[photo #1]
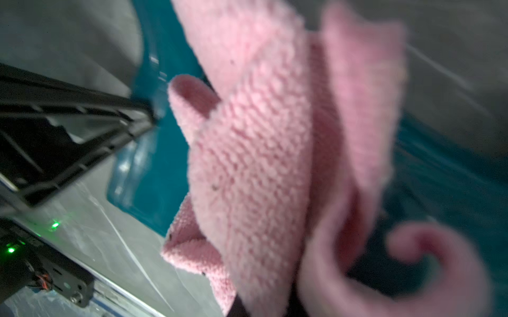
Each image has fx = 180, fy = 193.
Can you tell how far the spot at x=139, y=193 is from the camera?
0.152 m
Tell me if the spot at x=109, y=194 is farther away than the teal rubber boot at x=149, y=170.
Yep
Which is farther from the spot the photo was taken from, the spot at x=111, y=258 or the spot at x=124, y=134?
The spot at x=111, y=258
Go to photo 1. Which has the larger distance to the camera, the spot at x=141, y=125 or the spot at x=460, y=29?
The spot at x=141, y=125
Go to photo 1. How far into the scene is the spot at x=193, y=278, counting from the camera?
0.182 m
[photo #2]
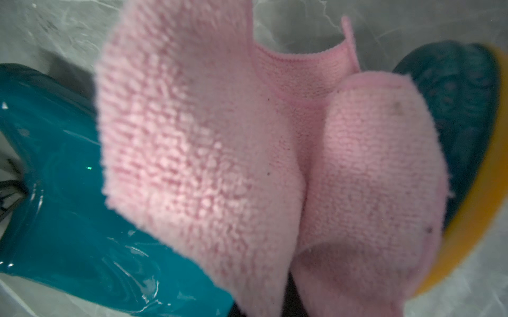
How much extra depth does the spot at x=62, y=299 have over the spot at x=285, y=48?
0.051 m
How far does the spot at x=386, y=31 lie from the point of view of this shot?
0.131 m
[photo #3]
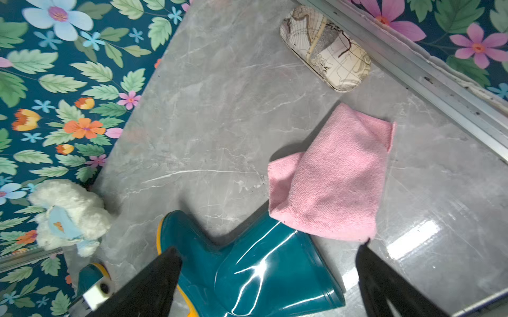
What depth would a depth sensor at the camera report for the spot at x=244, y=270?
0.319 m
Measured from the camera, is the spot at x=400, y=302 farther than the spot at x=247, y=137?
Nope
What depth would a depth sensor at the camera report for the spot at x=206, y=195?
0.395 m
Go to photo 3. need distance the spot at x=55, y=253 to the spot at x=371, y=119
1.162 m
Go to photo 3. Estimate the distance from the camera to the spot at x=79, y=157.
0.540 m
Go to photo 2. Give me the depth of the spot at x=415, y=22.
0.129 m
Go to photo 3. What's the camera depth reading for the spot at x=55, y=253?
0.715 m
